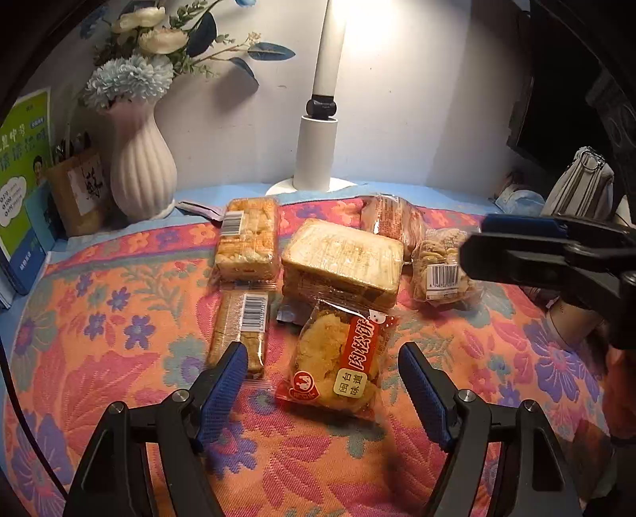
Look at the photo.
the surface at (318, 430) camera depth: 12.5 centimetres.
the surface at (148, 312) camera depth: 16.1 centimetres.
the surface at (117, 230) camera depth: 24.5 centimetres.
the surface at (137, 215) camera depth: 24.0 centimetres.
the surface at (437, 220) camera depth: 30.2 centimetres.
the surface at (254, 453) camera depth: 11.0 centimetres.
